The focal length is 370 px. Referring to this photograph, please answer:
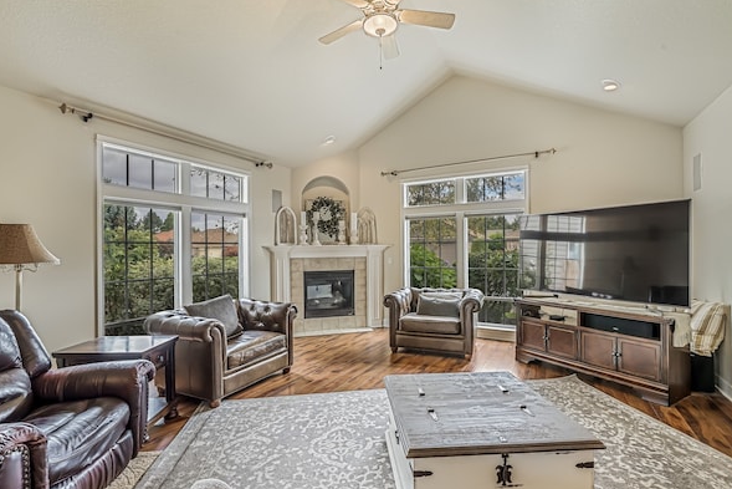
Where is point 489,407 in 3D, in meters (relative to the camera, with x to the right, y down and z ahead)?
(0.69, 0.92, 2.10)

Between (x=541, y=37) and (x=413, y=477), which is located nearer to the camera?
(x=413, y=477)

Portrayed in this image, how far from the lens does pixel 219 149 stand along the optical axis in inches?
197

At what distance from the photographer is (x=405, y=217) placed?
242 inches

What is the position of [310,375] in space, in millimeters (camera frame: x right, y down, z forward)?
(-605, 1409, 4019)

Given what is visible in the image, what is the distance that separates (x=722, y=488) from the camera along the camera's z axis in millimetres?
2059

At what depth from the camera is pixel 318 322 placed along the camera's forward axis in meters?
6.01

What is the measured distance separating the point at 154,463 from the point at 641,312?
4080 millimetres

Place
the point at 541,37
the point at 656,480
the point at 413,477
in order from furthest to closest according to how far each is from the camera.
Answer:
the point at 541,37, the point at 656,480, the point at 413,477

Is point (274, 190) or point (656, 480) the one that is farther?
point (274, 190)

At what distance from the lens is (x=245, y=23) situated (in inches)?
125

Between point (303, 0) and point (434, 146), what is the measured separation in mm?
3151

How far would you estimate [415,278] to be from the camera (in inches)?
243

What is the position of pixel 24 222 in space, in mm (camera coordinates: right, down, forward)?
(-2878, -189, 3125)

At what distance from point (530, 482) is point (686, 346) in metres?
2.51

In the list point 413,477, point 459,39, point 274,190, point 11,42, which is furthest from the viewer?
point 274,190

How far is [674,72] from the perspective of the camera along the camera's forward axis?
3.23m

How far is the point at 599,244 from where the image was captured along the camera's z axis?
392 cm

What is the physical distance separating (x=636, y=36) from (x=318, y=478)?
3.93 metres

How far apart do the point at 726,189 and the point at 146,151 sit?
570 centimetres

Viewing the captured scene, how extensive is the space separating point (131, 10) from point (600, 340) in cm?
492

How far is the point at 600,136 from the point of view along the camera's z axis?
4.60 m

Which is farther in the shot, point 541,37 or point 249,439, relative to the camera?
point 541,37
